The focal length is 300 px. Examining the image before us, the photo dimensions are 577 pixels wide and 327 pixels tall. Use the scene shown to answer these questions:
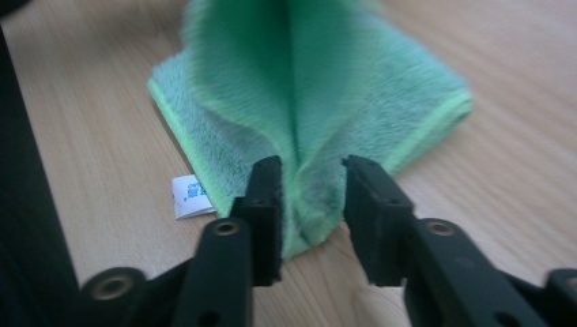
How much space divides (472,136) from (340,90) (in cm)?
7.1

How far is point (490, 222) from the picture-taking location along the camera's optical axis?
0.121m

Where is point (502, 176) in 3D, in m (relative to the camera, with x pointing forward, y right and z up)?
(0.129, 0.095, -0.005)

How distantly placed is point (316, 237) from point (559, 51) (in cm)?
16.5

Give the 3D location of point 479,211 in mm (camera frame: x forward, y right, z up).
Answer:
(124, 81, -20)

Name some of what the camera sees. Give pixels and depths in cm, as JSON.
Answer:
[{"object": "towel", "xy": [300, 102], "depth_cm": 12.9}, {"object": "small white label", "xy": [189, 196], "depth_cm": 14.7}]

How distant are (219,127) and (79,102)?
122mm

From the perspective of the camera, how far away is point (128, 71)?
20.2cm

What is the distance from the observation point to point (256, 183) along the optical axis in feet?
0.281

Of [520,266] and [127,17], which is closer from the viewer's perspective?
[520,266]

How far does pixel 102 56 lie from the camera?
21.5cm

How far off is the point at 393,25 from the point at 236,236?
0.171m

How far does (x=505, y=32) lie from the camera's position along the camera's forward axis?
0.541 ft

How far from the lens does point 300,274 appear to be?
12.5 cm

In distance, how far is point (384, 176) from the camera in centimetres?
8.6

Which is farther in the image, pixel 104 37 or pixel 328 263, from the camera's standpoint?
pixel 104 37

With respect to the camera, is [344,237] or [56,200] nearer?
[344,237]

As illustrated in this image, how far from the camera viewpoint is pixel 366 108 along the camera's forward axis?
129mm
